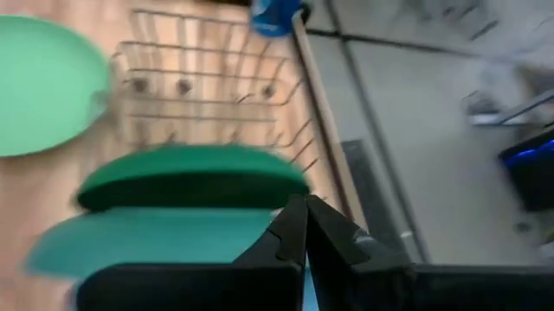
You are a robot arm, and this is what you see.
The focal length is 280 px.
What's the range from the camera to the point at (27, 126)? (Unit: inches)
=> 17.0 inches
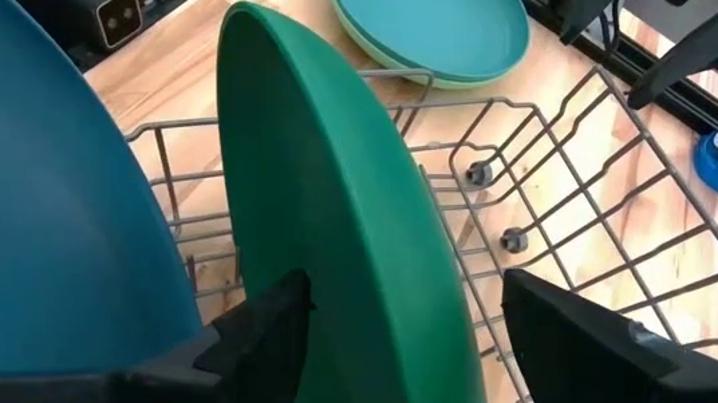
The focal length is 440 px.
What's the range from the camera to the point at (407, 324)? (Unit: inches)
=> 3.2 inches
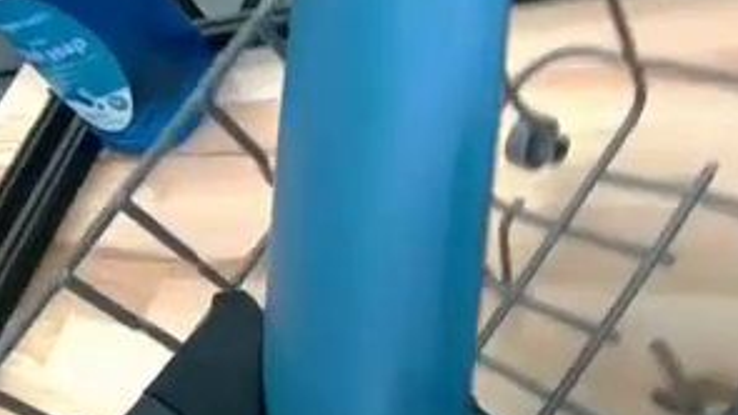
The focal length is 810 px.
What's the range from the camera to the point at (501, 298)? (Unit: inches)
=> 15.0 inches
